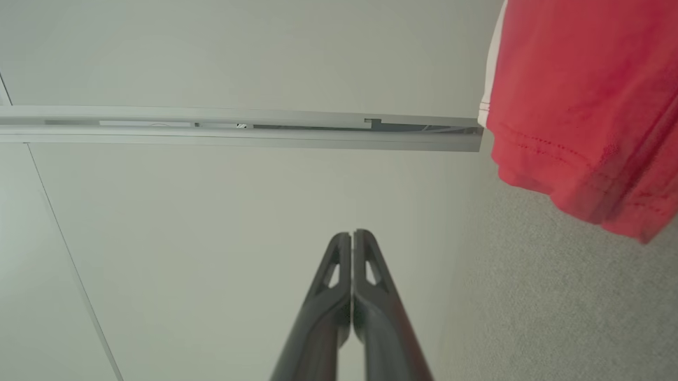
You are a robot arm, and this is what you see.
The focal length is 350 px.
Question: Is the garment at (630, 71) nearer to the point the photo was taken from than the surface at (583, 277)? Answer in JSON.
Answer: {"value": true}

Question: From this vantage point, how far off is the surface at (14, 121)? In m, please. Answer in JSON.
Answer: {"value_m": 0.756}

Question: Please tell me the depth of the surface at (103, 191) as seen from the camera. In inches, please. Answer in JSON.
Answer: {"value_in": 32.2}

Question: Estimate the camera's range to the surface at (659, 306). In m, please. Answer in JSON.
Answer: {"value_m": 0.150}

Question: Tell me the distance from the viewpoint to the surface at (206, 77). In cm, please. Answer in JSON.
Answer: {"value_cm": 71.1}

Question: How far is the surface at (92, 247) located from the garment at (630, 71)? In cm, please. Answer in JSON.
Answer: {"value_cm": 108.2}

